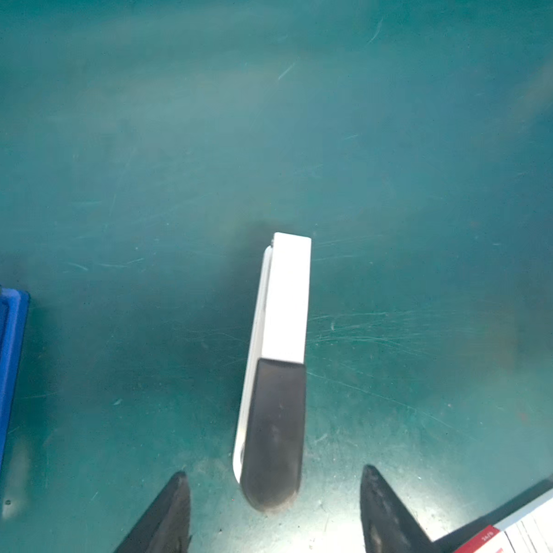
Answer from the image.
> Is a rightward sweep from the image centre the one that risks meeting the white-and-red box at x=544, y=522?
Yes
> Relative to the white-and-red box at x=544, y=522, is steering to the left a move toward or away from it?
Away from
